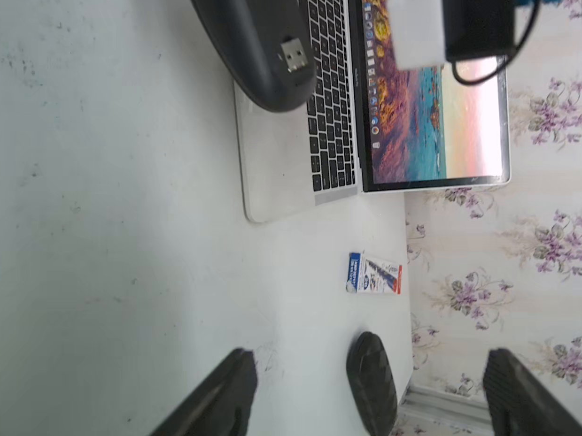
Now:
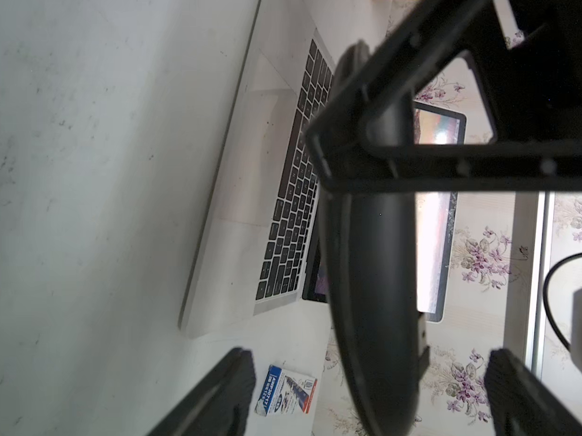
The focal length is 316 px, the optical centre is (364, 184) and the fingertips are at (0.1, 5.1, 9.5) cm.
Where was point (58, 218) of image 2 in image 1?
[94, 117]
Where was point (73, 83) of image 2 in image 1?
out of view
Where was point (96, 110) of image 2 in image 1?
[86, 10]
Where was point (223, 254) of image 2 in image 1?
[265, 147]
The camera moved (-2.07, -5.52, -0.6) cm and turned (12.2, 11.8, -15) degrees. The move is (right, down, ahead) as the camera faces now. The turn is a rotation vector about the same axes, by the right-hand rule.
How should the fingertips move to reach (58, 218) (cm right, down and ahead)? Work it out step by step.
In image 1: (94, 117)
Lens distortion: small
Corrected for the turn = (94, 117) rotated by (-12.2, -11.8, 15) degrees = (1, 90)
Shift in y = 90 - 218 = -128 px
Pixels from centre = 90 - 184 = -94 px
Depth = (focal length * move down - pixels from centre * move ahead) / shift = (316 * (-5.52) - (-94) * (-0.6)) / (-128) = (-1744.32 - 56.4) / (-128) = -1800.72 / (-128) = 14.1 cm
Right of the camera = (x - centre x) * depth / focal length = (58 - 364) * 14.1 / 316 = -13.7 cm
Down from the camera = (y - centre y) * depth / focal length = (218 - 184) * 14.1 / 316 = 1.5 cm
From the fingertips = (right, down, depth) - fingertips = (-13.7, 1.5, 14.1) - (0.1, 5.1, 9.5) = (-13.8, -3.6, 4.6) cm
Between the fingers? no
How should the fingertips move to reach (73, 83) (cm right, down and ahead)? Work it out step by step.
In image 1: out of view, so can't triangulate
Depth: about 14.6 cm
Right of the camera: about -13.5 cm
Down from the camera: about -4.4 cm
From the fingertips = (right, down, depth) - fingertips = (-13.5, -4.4, 14.6) - (0.1, 5.1, 9.5) = (-13.6, -9.5, 5.1) cm
Between the fingers? no
